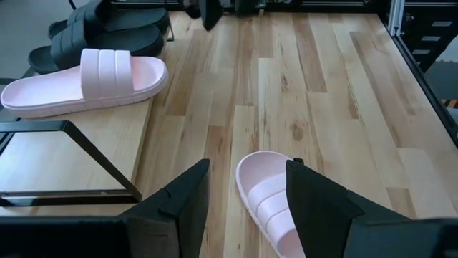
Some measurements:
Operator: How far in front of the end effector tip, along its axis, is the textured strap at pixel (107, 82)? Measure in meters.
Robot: 0.251
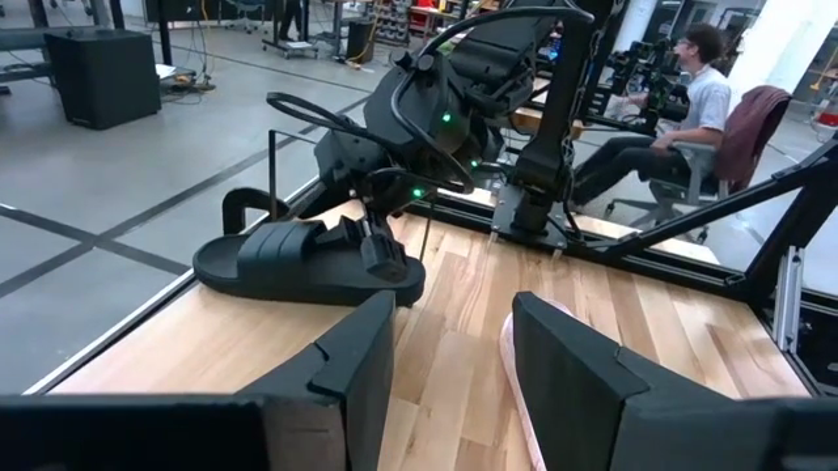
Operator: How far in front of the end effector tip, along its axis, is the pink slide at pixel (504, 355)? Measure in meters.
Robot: 0.317
